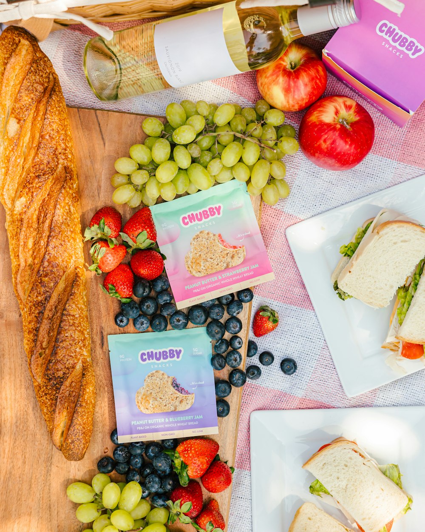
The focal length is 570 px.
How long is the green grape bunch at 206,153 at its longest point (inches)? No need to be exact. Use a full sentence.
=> The object referred to as the green grape bunch at 206,153 is roughly 8 in long.
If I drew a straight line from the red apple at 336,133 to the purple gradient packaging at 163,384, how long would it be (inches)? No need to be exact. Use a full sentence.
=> Measured point to point, the red apple at 336,133 and the purple gradient packaging at 163,384 are 13 in apart.
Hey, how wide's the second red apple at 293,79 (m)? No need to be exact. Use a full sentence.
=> The width across the second red apple at 293,79 works out to 0.07 m.
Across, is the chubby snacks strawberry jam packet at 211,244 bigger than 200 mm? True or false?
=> false
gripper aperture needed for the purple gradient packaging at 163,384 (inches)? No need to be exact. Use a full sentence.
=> The width of the purple gradient packaging at 163,384 is 4 in.
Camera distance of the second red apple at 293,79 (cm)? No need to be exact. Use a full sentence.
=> The estimated depth of the second red apple at 293,79 from the camera is 59 cm.
